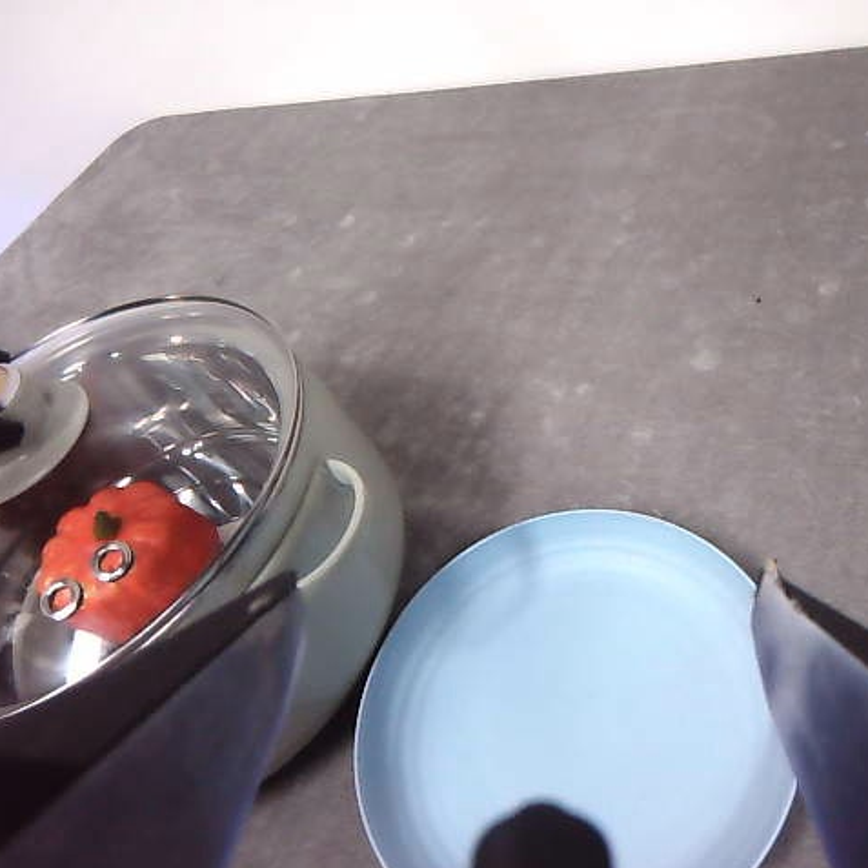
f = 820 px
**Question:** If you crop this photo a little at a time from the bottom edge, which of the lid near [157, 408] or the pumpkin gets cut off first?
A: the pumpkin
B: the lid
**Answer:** A

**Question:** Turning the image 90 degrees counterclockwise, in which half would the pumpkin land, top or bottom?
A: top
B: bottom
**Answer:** B

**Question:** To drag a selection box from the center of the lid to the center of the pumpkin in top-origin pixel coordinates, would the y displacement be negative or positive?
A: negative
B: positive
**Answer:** B

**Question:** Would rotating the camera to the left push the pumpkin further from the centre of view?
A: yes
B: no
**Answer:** B

